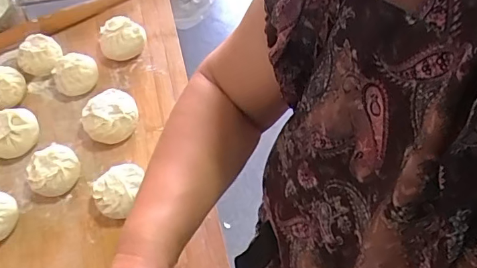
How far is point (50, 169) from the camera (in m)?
0.549
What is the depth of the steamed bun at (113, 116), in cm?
60.0
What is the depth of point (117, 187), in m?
0.531
